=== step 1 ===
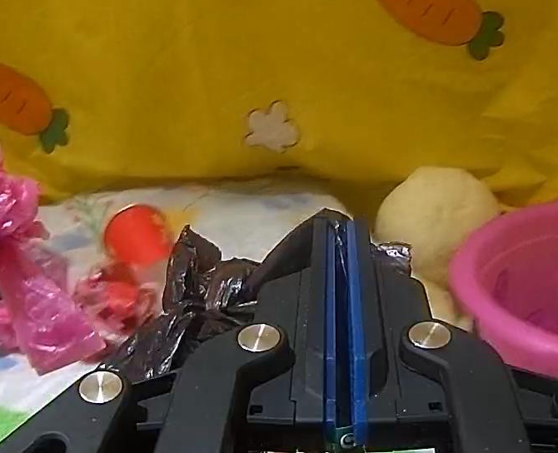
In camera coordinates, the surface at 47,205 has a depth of 642 mm.
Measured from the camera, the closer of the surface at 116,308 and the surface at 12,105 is the surface at 116,308.
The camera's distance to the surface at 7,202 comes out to 195 mm.
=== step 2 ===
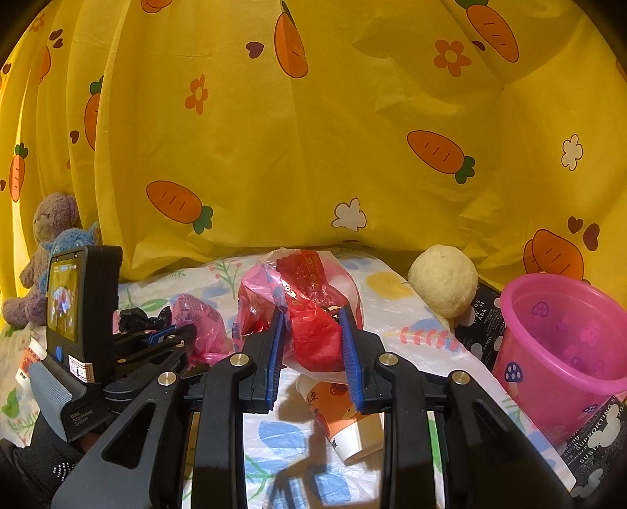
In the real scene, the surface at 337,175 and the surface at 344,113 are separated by 122 mm, point to point.
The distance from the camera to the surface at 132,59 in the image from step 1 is 532 mm.
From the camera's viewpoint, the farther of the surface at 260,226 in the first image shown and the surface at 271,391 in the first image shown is the surface at 260,226 in the first image shown.
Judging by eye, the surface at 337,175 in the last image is 375 mm from the camera.
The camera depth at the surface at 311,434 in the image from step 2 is 173 mm.
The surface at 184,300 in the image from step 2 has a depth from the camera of 226 mm.
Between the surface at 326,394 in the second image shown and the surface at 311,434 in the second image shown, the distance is 59 mm.
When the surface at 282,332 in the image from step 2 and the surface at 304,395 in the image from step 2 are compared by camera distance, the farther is the surface at 304,395 in the image from step 2.
